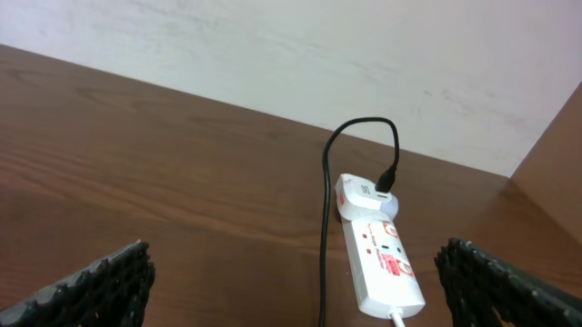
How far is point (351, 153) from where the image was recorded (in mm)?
560

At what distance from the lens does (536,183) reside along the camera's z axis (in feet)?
1.988

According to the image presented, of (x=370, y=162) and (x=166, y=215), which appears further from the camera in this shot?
(x=370, y=162)

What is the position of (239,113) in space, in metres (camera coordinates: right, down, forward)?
(-0.097, -0.098, 0.589)

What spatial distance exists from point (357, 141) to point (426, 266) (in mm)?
315

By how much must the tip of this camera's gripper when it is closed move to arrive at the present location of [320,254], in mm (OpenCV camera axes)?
(36, 68, 231)

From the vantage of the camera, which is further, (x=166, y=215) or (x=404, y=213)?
(x=404, y=213)

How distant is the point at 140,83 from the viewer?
59.1 cm

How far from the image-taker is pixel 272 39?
0.546 m

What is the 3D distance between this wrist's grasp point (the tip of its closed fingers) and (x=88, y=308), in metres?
0.054

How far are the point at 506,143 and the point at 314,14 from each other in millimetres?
497

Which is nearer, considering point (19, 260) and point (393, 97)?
point (19, 260)

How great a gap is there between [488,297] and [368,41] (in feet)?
1.796

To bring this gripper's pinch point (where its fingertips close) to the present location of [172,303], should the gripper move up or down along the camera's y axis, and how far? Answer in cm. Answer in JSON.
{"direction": "down", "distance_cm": 8.2}

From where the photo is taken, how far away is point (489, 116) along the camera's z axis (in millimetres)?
607

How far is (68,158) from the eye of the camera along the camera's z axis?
356 millimetres

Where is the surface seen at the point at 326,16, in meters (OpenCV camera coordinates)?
(0.067, -0.259, 0.522)

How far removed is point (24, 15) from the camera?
539mm

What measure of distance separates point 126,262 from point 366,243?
279mm

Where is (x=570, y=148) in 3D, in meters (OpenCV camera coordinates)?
(0.540, -0.026, 0.559)

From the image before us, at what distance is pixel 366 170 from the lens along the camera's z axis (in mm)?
523

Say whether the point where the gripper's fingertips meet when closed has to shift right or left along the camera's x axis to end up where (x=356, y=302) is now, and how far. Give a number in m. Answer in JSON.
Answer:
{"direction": "right", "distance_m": 0.067}

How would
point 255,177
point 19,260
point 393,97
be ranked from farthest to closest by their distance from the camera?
point 393,97 > point 255,177 > point 19,260

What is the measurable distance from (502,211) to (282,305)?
463mm

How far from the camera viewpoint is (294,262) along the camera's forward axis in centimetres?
30.9

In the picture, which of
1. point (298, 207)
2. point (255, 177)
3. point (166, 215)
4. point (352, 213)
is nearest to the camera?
point (166, 215)

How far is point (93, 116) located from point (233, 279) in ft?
1.145
